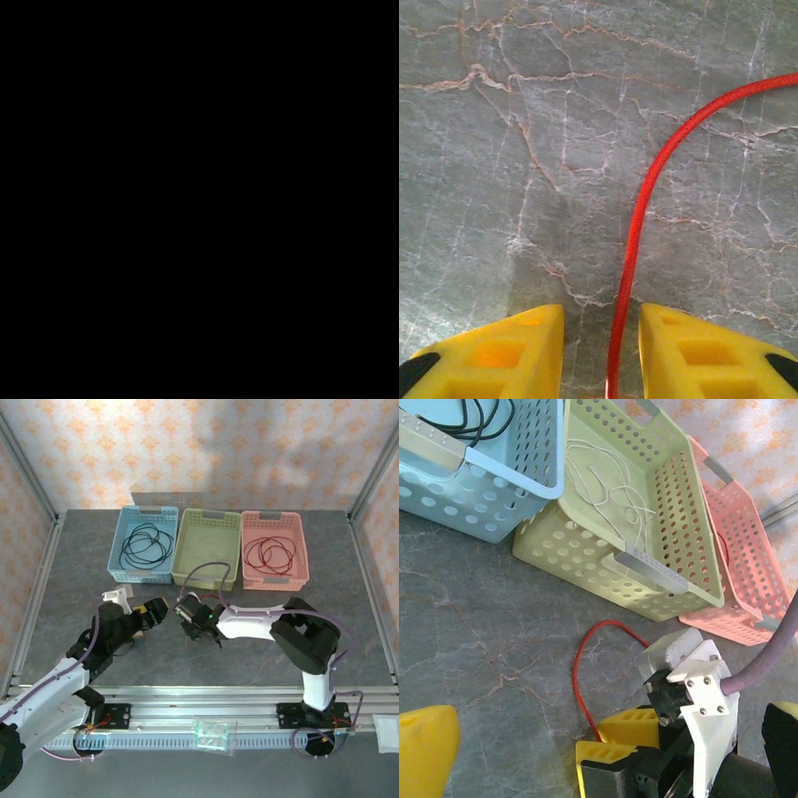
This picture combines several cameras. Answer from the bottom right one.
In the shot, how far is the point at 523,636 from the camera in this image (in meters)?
0.256

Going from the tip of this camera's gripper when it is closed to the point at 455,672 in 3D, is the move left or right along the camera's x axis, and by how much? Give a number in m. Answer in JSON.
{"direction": "left", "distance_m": 0.095}

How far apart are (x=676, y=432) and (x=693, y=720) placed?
43.0cm

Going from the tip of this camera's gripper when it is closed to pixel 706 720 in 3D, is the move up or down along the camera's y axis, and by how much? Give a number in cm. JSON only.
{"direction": "down", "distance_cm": 2.6}

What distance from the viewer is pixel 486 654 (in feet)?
0.754

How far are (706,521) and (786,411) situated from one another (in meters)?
0.382

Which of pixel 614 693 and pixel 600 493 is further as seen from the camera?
pixel 600 493

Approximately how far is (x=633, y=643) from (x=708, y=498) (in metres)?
0.383

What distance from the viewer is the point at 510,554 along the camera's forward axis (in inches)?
11.01

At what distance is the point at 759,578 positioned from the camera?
0.547 meters

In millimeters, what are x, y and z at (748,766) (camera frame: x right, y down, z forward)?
(83, 93, 177)

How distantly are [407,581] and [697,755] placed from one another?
203 millimetres

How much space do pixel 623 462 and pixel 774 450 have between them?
0.398m

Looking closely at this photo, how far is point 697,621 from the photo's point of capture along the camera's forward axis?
0.414 metres

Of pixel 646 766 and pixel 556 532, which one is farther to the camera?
pixel 556 532

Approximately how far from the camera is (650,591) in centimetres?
31.3

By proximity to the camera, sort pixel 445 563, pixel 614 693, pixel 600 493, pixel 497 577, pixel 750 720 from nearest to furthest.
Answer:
pixel 445 563, pixel 497 577, pixel 614 693, pixel 600 493, pixel 750 720

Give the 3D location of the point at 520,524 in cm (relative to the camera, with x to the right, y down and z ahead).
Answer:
(-6.4, -6.0, 26.8)

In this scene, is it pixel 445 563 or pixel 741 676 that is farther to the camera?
pixel 445 563

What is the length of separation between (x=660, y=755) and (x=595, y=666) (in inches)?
4.58

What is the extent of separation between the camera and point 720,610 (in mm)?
379

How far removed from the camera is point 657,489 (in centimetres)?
48.1

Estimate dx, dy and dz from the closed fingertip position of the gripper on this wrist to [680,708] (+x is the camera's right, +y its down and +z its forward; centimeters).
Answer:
(3.7, 2.0, 6.7)

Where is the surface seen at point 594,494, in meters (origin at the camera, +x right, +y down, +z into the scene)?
(-0.004, -0.126, 0.397)

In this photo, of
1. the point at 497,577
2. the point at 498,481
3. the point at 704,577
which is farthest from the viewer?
the point at 704,577

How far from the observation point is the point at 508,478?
191 mm

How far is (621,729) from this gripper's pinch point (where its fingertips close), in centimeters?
16.5
